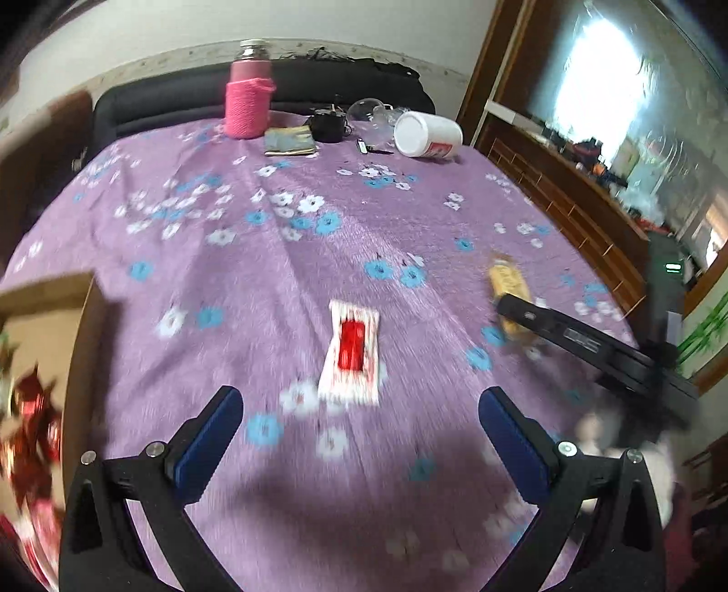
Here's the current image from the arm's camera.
A grasp on the red-and-white sachet requires a jaw opening of about 1.4 in.
Taking depth into account, the red-and-white sachet at pixel (351, 353) and the pink bottle at pixel (249, 96) are 17.1 in apart.
Measured from the camera, the red-and-white sachet is 7.3 in away.
In camera coordinates, the pink bottle has a depth of 13.1 in.
